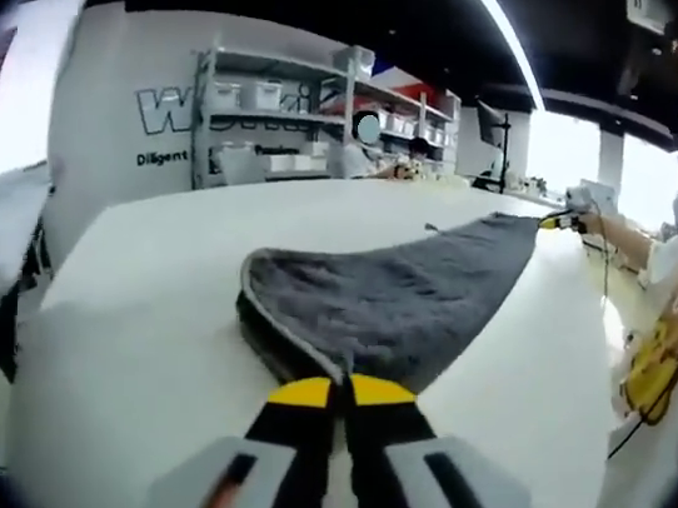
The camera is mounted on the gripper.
Depth check: is the white table @ column 145, row 318 in front of point column 268, row 36 from the camera's point of view?
yes
what depth is the dark grey towel @ column 389, row 299 at
Answer in a sentence.
The dark grey towel @ column 389, row 299 lies at roughly 0.8 feet from the camera.
Estimate how far from the lens point column 195, row 111 is. Answer in a sentence.
The depth at point column 195, row 111 is 6.5 feet.
closer to camera: point column 324, row 399 or point column 340, row 108? Answer in a sentence.
Between point column 324, row 399 and point column 340, row 108, the one more in the foreground is point column 324, row 399.
How far off is point column 424, row 134 from whoever took this picture? Answer in a sentence.
From where the picture was taken, point column 424, row 134 is about 12.0 feet away.
Of point column 424, row 86 and point column 338, row 127, which lies nearer to the camera? Answer in a sentence.
Out of point column 424, row 86 and point column 338, row 127, closest to the camera is point column 338, row 127.
